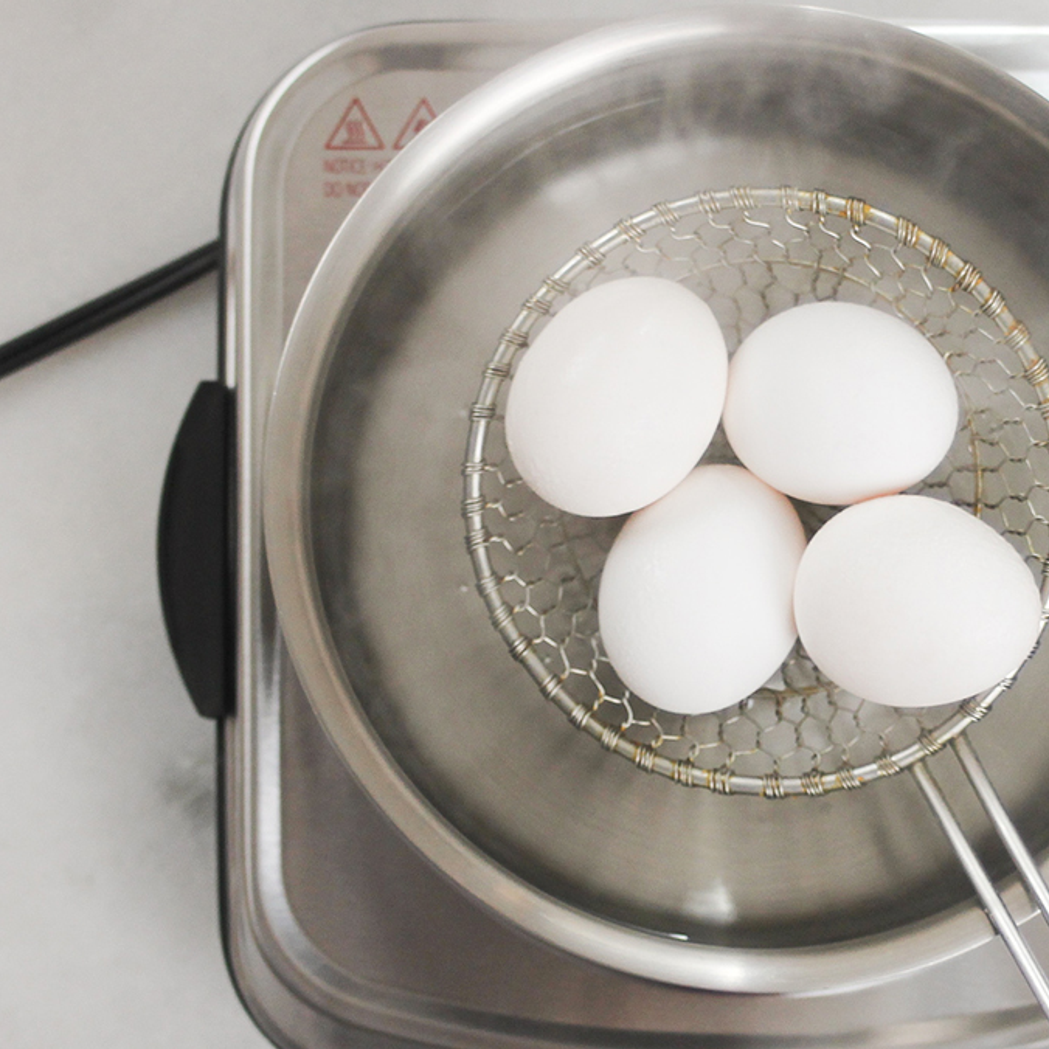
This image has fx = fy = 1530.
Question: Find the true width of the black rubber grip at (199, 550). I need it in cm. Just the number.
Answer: 1.7

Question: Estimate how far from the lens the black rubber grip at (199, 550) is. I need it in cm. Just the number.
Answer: 39.3

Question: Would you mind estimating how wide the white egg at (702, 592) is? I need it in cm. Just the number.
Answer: 4.4

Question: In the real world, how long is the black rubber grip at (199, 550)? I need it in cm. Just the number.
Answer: 8.6

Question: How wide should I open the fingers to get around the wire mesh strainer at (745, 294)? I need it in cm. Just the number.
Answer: 14.5

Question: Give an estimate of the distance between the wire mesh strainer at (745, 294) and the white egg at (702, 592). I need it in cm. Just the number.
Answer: 8.8

